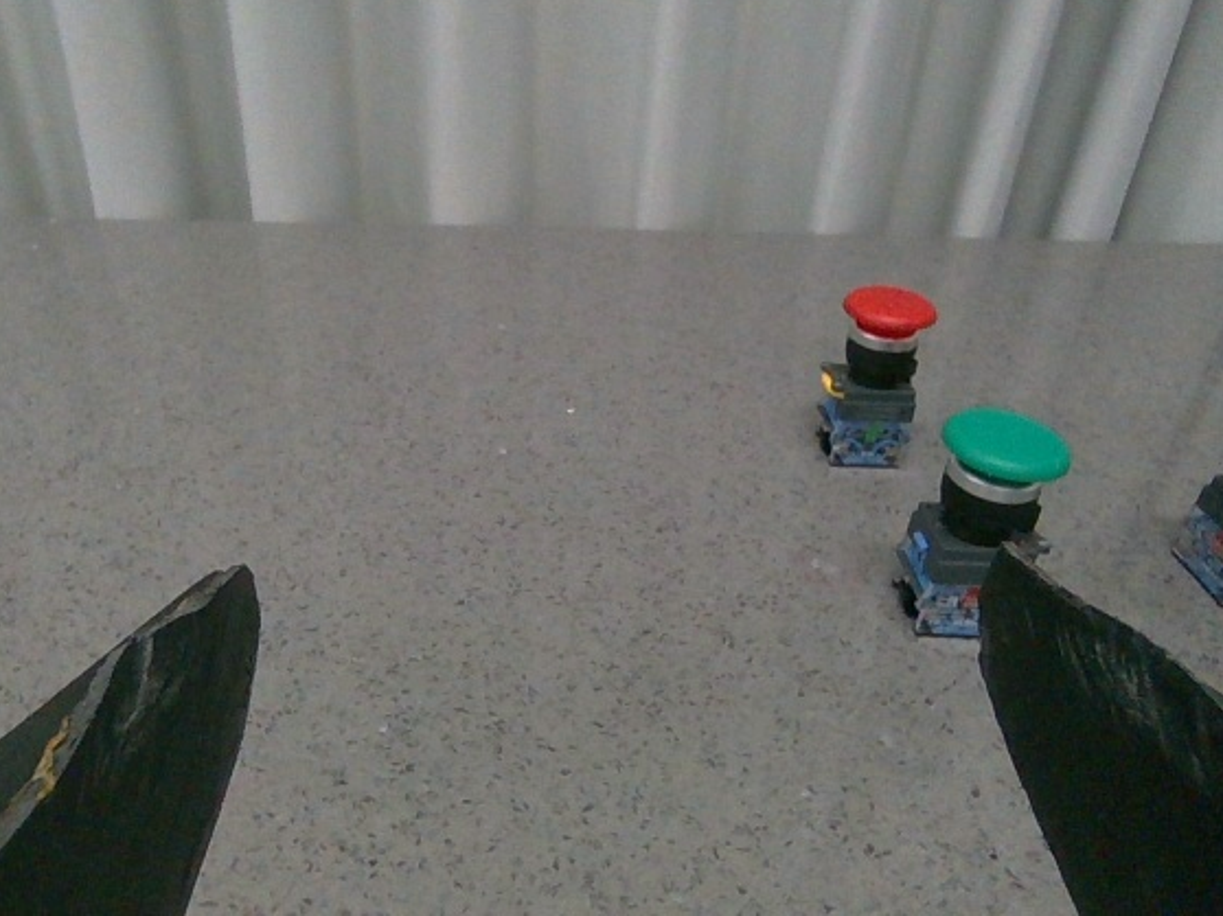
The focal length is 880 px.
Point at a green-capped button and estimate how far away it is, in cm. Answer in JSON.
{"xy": [1013, 450], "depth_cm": 28.1}
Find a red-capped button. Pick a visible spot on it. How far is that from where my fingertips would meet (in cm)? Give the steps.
Where the fingertips would meet: at (611, 561), depth ≈ 10.2 cm
Red-capped button: at (886, 312), depth ≈ 36.2 cm
Ahead = object depth - fingertip depth = 36.2 - 10.2 = 26.0 cm
Right of the fingertips ≈ 14.1 cm
Down from the fingertips ≈ -5.6 cm
Total distance = sqrt(ahead^2 + right^2 + down^2) = sqrt(26.0^2 + 14.1^2 + (-5.6)^2) = 30.1 cm
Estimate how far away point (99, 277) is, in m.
0.587
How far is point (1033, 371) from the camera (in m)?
0.487
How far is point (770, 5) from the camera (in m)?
0.629
